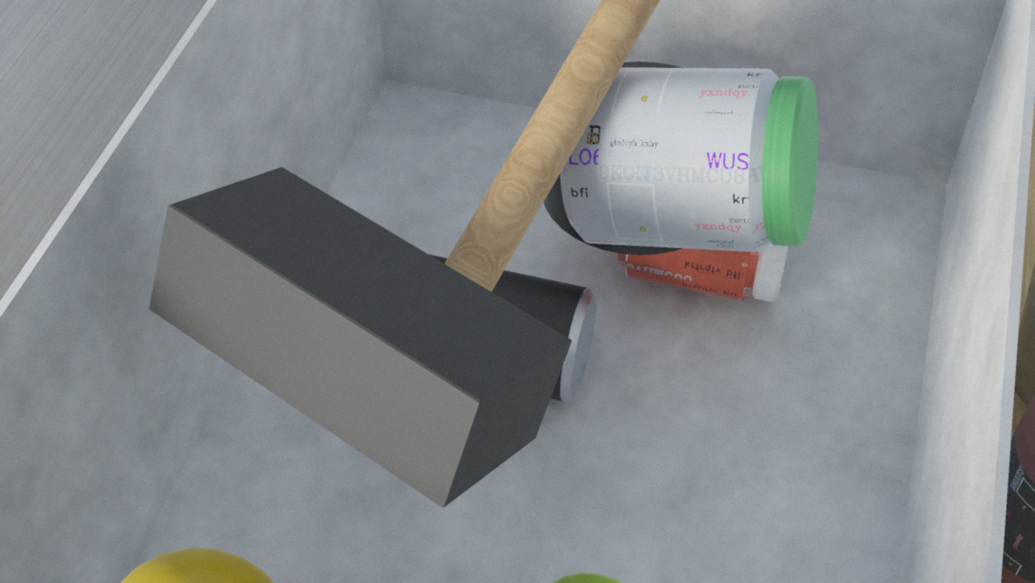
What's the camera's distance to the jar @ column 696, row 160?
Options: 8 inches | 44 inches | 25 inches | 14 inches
25 inches
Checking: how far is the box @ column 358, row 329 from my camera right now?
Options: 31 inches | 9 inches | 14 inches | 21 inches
21 inches
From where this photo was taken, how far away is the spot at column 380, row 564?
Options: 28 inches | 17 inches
28 inches
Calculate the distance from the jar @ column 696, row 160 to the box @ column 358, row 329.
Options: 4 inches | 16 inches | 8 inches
8 inches
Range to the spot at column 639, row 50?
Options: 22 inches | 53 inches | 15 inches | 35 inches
35 inches
